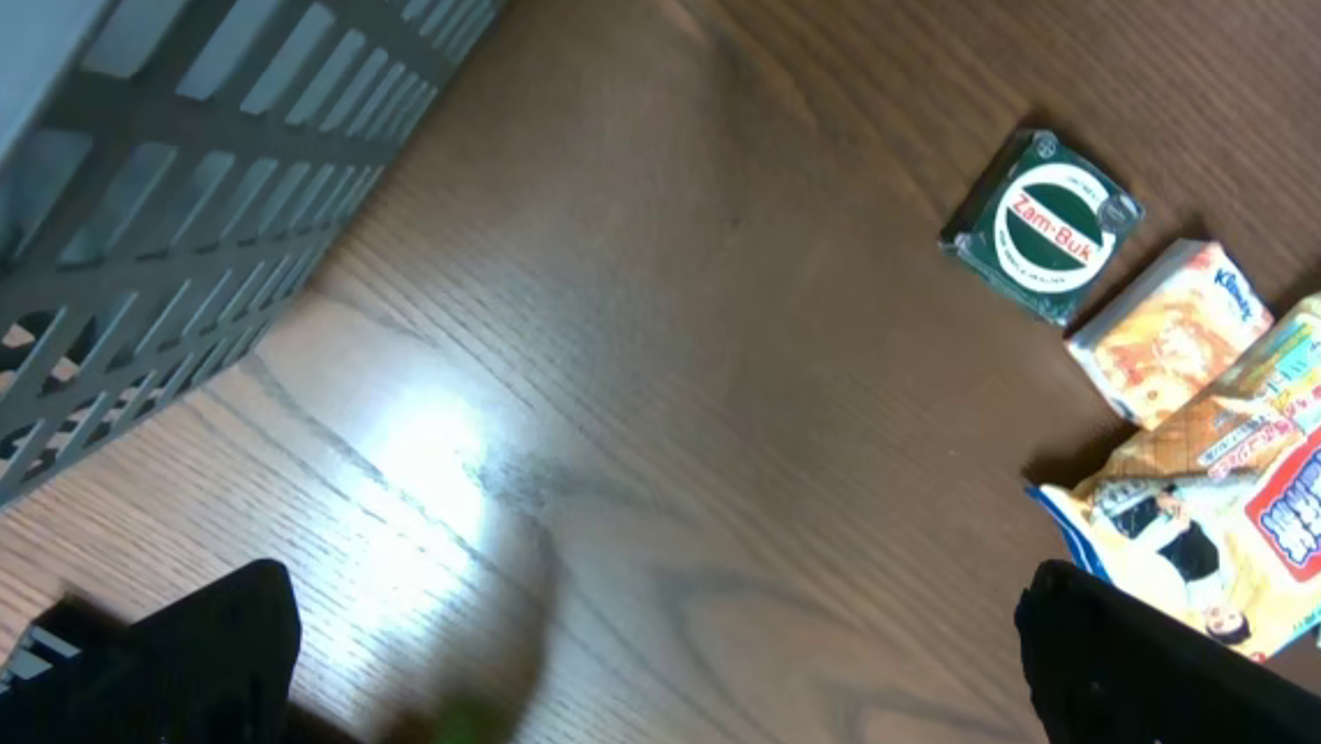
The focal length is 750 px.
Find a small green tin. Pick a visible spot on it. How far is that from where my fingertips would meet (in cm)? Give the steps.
Where the fingertips would meet: at (643, 606), depth ≈ 9.5 cm
Small green tin: at (1040, 227), depth ≈ 32.5 cm
Forward = object depth - fingertip depth = 32.5 - 9.5 = 23.0 cm
Right of the fingertips ≈ 17.0 cm
Down from the fingertips ≈ -8.3 cm
Distance = sqrt(forward^2 + right^2 + down^2) = sqrt(23.0^2 + 17.0^2 + (-8.3)^2) = 29.8 cm
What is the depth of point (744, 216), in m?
0.34
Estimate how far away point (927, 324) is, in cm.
35.5
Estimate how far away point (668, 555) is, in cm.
36.7
